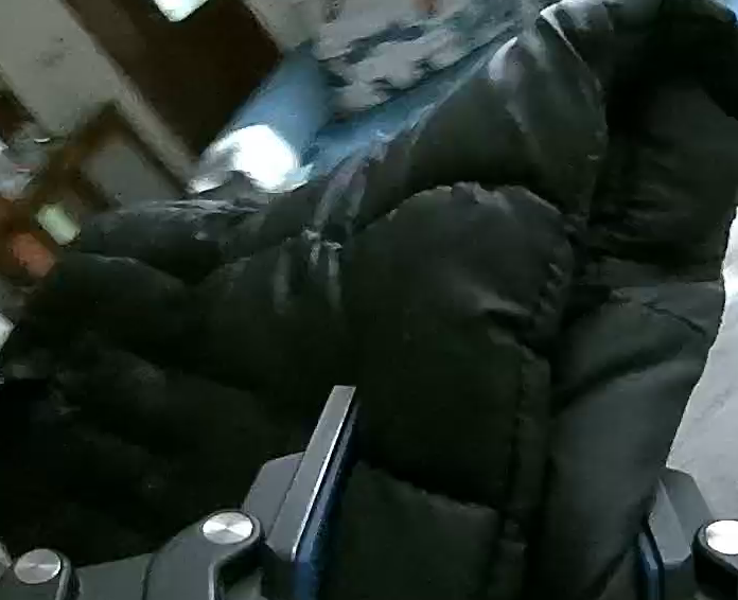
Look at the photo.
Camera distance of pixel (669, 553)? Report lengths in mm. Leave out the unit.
83
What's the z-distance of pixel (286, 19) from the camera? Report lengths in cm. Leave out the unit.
198.0
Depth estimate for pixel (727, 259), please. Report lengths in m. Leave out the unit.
0.330
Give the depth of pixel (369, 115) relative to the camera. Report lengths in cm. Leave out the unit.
167.7
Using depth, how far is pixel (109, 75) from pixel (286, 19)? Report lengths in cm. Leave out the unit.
94.8
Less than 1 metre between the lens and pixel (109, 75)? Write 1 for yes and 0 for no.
0
